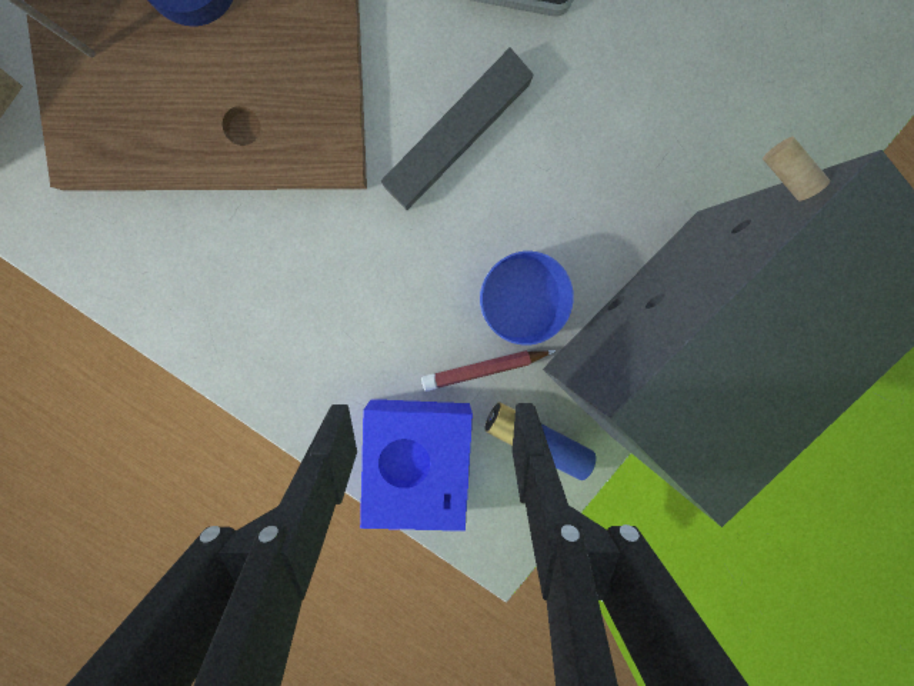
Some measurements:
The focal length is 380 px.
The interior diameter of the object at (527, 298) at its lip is 0.052 metres.
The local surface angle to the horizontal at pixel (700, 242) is 90°.
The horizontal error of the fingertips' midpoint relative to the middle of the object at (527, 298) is 0.074 metres.
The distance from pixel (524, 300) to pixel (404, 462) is 0.126 metres.
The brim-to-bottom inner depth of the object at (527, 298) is 0.019 metres.
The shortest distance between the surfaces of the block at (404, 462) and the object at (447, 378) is 0.008 metres.
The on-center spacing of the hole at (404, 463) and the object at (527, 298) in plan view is 0.122 metres.
